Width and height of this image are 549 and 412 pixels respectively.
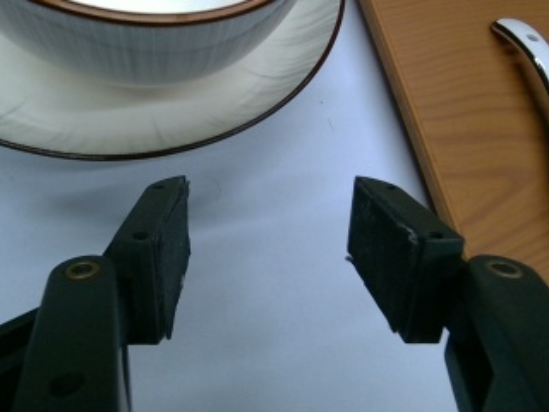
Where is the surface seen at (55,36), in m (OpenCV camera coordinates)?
(-0.049, -0.038, 0.079)

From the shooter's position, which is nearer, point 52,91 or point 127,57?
point 127,57

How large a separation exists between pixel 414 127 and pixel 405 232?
10.5cm

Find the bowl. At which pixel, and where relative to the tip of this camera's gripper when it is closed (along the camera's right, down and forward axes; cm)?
(131, 43), offset (-3.3, -3.8, -3.2)

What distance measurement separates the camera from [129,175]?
131mm

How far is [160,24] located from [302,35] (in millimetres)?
91

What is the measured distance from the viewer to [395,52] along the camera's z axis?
182 mm

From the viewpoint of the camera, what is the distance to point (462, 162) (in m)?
0.18

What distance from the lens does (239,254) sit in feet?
0.45

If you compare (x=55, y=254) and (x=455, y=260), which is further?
(x=55, y=254)

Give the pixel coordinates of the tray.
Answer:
(474, 129)

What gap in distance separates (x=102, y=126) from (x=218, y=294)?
7.4 cm

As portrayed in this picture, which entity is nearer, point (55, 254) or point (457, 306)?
point (457, 306)

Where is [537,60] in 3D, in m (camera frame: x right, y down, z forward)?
(0.128, -0.071, 0.191)

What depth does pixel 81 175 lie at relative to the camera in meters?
0.13

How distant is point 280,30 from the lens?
15.7 centimetres

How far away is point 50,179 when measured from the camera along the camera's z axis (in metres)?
0.12

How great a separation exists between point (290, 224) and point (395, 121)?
75 millimetres

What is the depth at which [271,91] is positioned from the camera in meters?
0.14
